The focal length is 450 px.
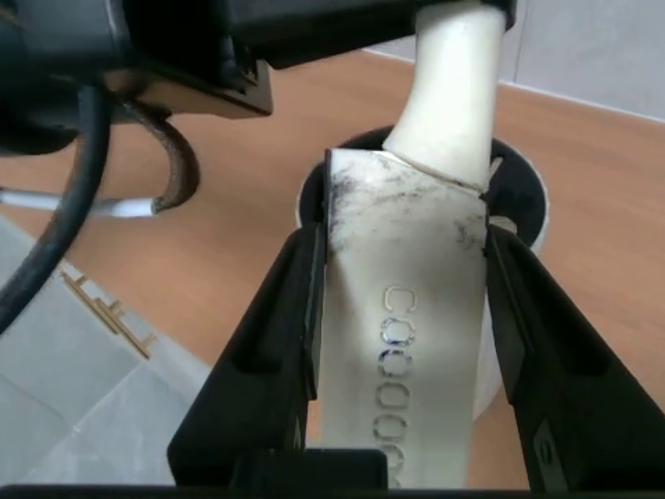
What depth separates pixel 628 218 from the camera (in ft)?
1.59

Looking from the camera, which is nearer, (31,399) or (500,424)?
(500,424)

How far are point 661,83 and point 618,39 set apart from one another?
7.9 cm

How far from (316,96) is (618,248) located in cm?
54.9

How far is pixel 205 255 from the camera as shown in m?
0.55

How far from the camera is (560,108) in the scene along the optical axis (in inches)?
24.64

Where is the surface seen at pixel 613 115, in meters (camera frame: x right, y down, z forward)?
(0.391, -0.187, 0.593)

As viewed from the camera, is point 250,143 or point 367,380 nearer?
point 367,380

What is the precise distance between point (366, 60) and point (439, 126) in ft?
2.53

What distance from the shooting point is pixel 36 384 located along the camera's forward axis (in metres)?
1.09

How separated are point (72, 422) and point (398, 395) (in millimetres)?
1341

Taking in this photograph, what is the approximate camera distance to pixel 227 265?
536 mm

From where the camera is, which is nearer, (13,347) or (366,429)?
(366,429)

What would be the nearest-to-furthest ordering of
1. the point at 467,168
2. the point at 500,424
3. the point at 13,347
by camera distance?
the point at 467,168 < the point at 500,424 < the point at 13,347

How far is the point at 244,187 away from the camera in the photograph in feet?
2.10

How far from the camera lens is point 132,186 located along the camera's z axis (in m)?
0.68

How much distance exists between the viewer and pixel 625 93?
1.867 feet

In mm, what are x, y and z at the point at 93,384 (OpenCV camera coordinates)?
(-612, 349, 1213)

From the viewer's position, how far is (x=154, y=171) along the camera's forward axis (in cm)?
70.9

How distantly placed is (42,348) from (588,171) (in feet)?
3.80

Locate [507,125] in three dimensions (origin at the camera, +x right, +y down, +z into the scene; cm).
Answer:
(25.0, -17.7, 62.2)

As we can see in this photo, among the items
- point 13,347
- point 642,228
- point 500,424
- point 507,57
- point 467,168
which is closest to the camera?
point 467,168

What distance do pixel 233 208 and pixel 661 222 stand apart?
0.52m
